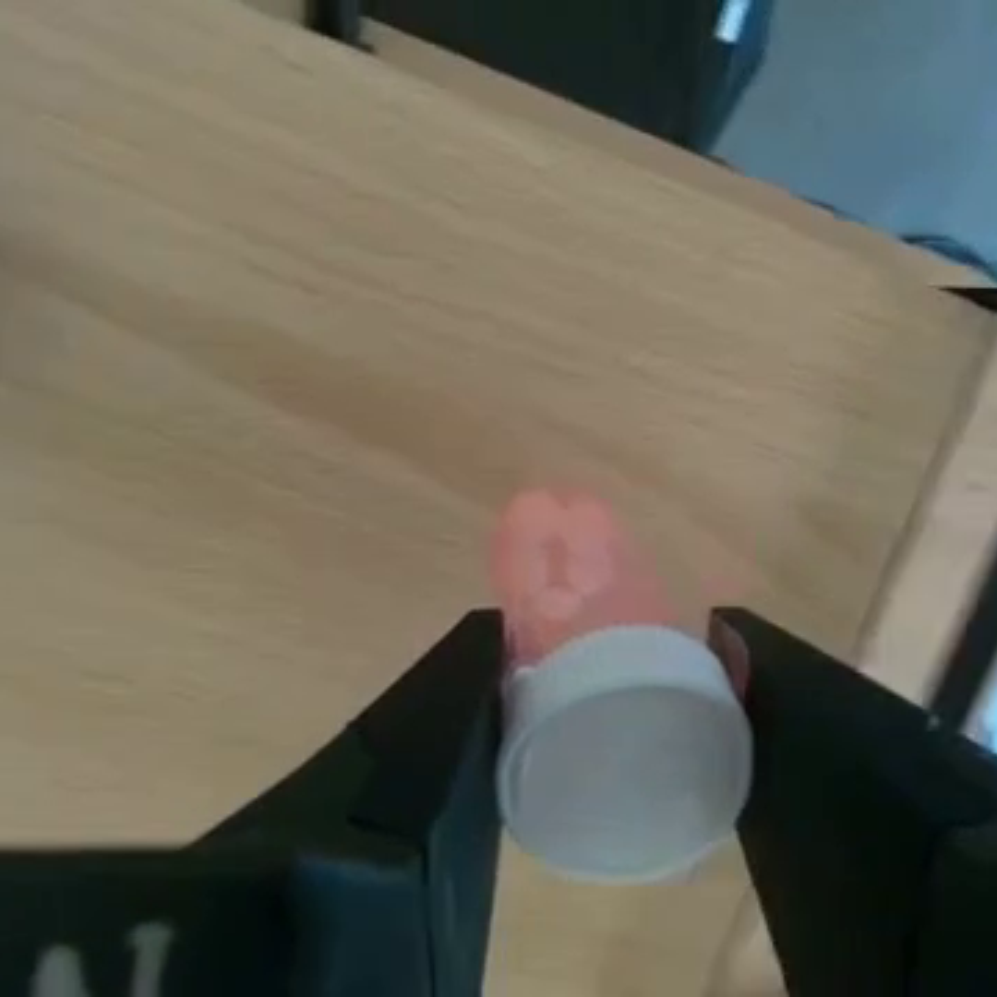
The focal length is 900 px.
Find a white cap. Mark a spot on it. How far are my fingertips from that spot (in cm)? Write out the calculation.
Where the fingertips would meet: at (610, 646), depth ≈ 10.9 cm
White cap: at (624, 751), depth ≈ 8.3 cm
Ahead = object depth − fingertip depth = 8.3 − 10.9 = -2.6 cm
Right of the fingertips ≈ -0.1 cm
Down from the fingertips ≈ 0.5 cm
Straight-line distance = √(ahead² + right² + down²) = √((-2.6)² + (-0.1)² + 0.5²) = 2.6 cm
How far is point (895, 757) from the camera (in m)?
0.066
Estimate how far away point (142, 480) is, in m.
0.154
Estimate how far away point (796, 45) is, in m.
1.062
